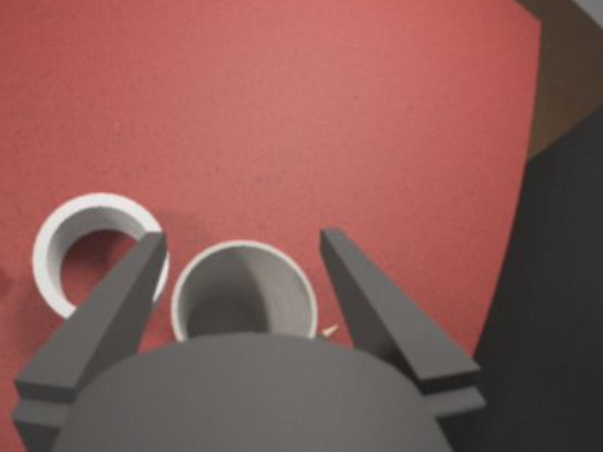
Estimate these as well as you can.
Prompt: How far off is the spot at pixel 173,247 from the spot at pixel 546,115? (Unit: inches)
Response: 91.6 inches

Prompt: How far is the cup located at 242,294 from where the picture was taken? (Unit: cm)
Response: 31.2 centimetres

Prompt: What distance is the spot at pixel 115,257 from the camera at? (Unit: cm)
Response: 30.9 centimetres

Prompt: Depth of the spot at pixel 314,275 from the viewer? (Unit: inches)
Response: 14.2 inches

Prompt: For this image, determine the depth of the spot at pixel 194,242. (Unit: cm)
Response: 33.6 centimetres

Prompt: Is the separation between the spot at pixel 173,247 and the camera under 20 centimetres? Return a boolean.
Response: false

